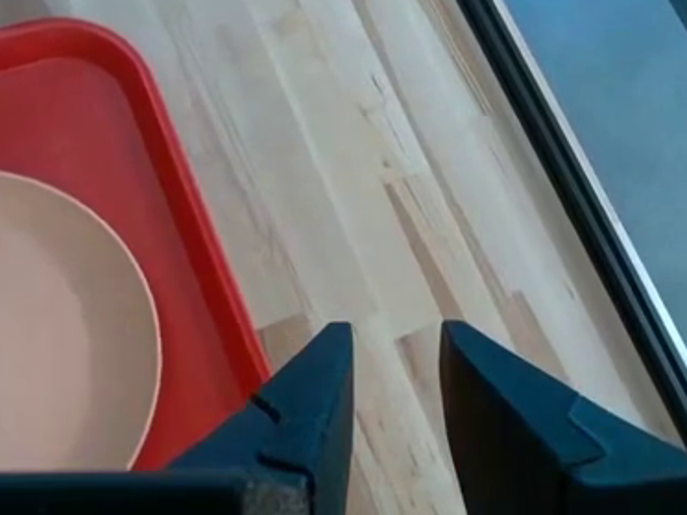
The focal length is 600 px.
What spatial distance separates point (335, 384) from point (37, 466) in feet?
1.203

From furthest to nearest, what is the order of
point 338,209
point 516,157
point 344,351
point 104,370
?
point 516,157 → point 338,209 → point 104,370 → point 344,351

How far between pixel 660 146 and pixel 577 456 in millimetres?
1789

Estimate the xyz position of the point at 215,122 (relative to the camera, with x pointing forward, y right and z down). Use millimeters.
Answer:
(461, -99, -104)

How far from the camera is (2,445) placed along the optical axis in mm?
372

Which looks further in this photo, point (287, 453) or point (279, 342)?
point (279, 342)

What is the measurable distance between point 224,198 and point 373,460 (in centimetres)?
21.8

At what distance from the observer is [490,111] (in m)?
0.512

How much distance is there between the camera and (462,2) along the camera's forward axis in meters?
0.531

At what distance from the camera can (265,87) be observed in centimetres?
47.7

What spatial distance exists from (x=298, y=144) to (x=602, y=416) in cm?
41.9

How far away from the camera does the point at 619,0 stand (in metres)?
1.716

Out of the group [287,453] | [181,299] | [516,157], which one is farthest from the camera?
[516,157]

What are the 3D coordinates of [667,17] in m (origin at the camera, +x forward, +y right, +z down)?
(1.734, 0.957, -0.709)

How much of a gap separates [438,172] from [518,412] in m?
0.429

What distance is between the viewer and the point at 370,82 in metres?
0.496

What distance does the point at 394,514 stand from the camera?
416mm

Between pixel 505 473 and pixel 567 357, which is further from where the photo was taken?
pixel 567 357

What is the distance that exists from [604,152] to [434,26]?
1216mm

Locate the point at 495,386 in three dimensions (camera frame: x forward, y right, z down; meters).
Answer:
(0.079, 0.020, 0.017)

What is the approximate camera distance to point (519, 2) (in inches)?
64.87

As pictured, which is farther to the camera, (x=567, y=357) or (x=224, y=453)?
(x=567, y=357)

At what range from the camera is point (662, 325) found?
479mm
